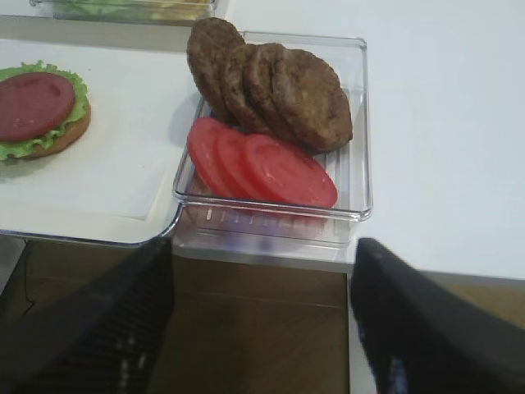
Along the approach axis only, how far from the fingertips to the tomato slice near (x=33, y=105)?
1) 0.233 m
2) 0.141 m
1)
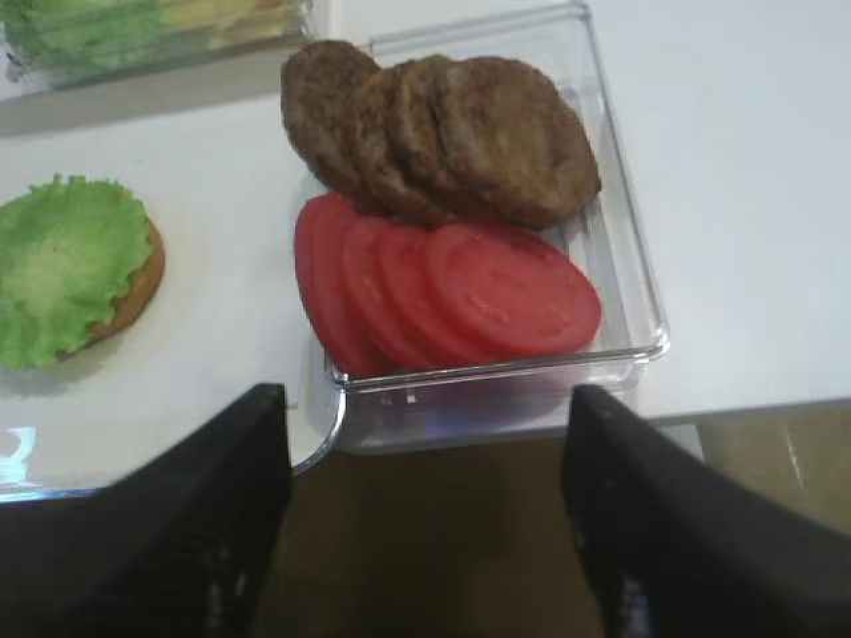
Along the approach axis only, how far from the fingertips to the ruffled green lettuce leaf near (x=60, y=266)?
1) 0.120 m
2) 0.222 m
2)
